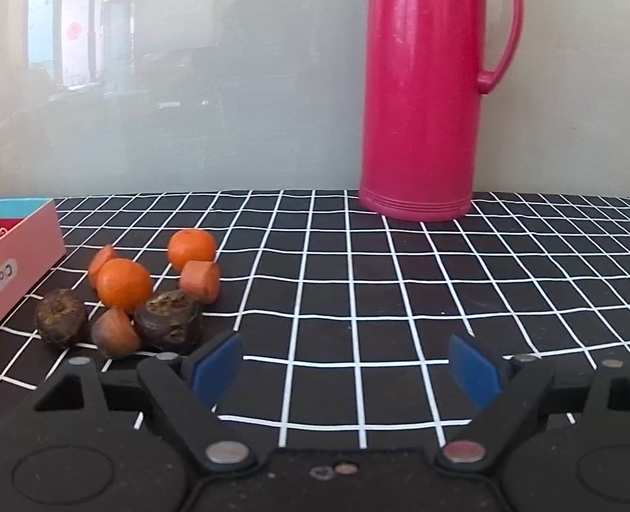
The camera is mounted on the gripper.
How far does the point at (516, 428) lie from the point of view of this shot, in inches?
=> 2.4 inches.
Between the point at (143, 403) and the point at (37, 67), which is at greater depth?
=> The point at (37, 67).
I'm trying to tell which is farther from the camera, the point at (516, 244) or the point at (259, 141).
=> The point at (259, 141).
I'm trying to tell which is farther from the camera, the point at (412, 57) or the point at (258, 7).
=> The point at (258, 7).
